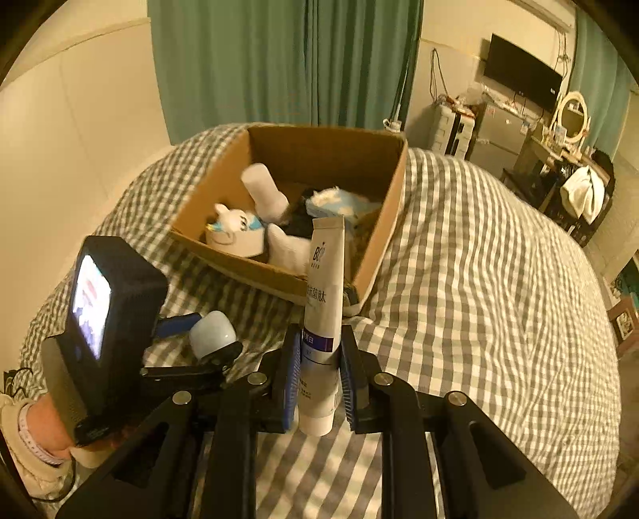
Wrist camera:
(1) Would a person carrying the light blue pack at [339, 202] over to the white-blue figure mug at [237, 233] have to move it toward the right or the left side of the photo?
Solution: left
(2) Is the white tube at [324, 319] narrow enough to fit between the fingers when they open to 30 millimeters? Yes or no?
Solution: Yes.
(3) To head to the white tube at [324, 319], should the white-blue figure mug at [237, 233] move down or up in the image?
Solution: down
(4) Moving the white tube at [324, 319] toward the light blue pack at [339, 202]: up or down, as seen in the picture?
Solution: up
